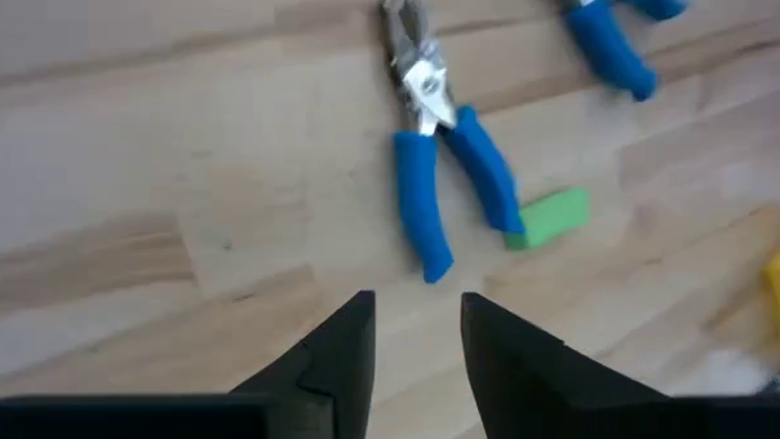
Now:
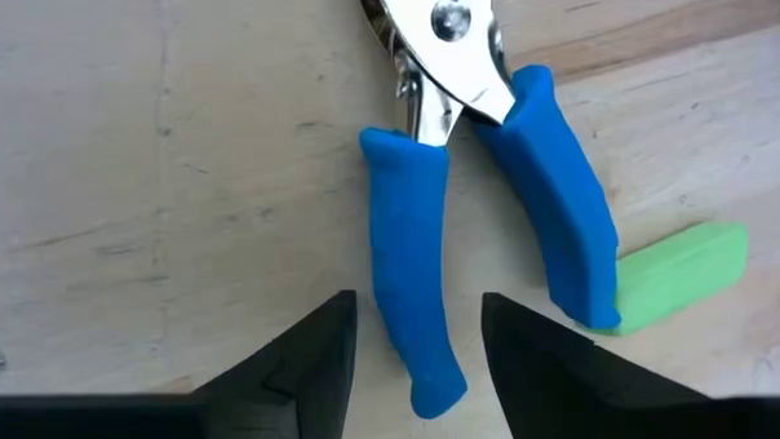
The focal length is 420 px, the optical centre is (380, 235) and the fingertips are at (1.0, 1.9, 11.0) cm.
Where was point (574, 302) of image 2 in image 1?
[498, 219]
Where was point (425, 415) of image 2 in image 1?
[431, 280]
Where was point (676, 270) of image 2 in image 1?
[552, 212]
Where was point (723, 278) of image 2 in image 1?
[579, 217]
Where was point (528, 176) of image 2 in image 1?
[468, 155]
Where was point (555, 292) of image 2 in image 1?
[489, 216]
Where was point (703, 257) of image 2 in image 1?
[566, 206]
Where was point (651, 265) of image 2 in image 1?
[538, 208]
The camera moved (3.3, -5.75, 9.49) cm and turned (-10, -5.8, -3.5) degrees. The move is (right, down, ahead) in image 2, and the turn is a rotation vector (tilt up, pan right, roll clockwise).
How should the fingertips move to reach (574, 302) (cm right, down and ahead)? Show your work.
In image 1: (498, 219)
Lens distortion: small
Without the rotation = (498, 219) rotated by (10, 5.8, 3.5) degrees = (552, 152)
Shift in y = 152 − 302 = -150 px
Pixels from centre = 152 − 235 = -83 px
Depth = (focal length × move down − pixels from centre × move ahead) ÷ shift = (420 × (-5.75) − (-83) × 9.49) ÷ (-150) = (-2415 − (-787.67)) ÷ (-150) = -1627.33 ÷ (-150) = 10.8 cm
Right of the camera = (x − centre x) × depth ÷ focal length = (574 − 380) × 10.8 ÷ 420 = 5.0 cm
Down from the camera = (y − centre y) × depth ÷ focal length = (302 − 235) × 10.8 ÷ 420 = 1.7 cm
From the fingertips = (right, down, depth) − fingertips = (5.0, 1.7, 10.8) − (1.0, 1.9, 11.0) = (4.0, -0.2, -0.2) cm
Is that point where the fingertips would close? maybe
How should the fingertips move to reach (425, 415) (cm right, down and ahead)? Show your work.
In image 1: (431, 280)
Lens distortion: small
Without the rotation = (431, 280) rotated by (10, 5.8, 3.5) degrees = (474, 211)
Shift in y = 211 − 415 = -204 px
Pixels from centre = 211 − 235 = -24 px
Depth = (focal length × move down − pixels from centre × move ahead) ÷ shift = (420 × (-5.75) − (-24) × 9.49) ÷ (-204) = (-2415 − (-227.76)) ÷ (-204) = -2187.24 ÷ (-204) = 10.7 cm
Right of the camera = (x − centre x) × depth ÷ focal length = (425 − 380) × 10.7 ÷ 420 = 1.1 cm
Down from the camera = (y − centre y) × depth ÷ focal length = (415 − 235) × 10.7 ÷ 420 = 4.6 cm
From the fingertips = (right, down, depth) − fingertips = (1.1, 4.6, 10.7) − (1.0, 1.9, 11.0) = (0.1, 2.7, -0.3) cm
Is that point where the fingertips would close? no
